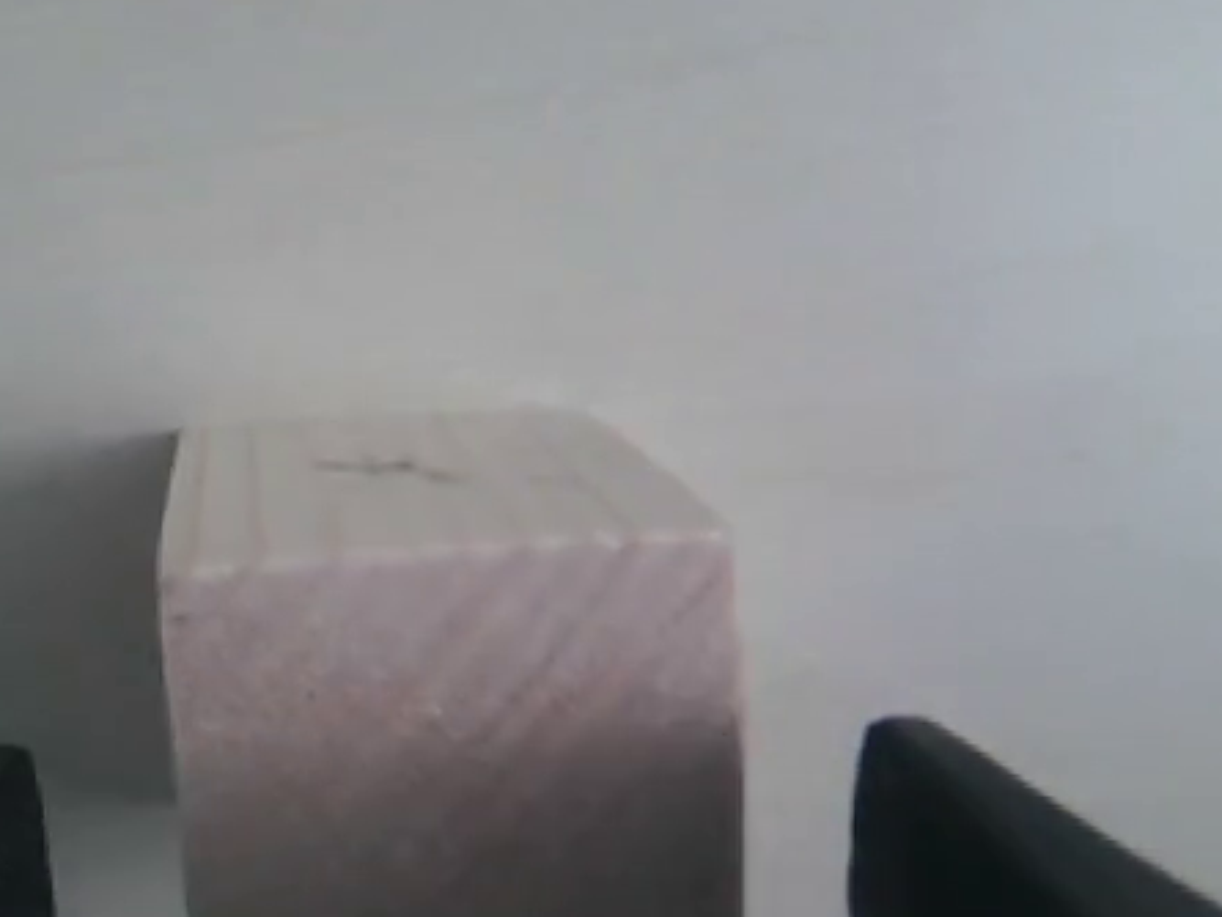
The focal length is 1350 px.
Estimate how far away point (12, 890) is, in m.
0.11
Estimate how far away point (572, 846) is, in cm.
11.2
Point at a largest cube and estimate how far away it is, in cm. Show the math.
Pixel: (451, 635)
Edge pixels: (178, 761), (736, 717)
Size in pixels = sqrt((736 - 178)^2 + (761 - 717)^2) = 560 px
True size: about 4.6 cm
Distance from the camera = focal length * true size / size in pixels = 1350 * 4.6 / 560 = 11.1 cm
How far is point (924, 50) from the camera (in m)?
0.16
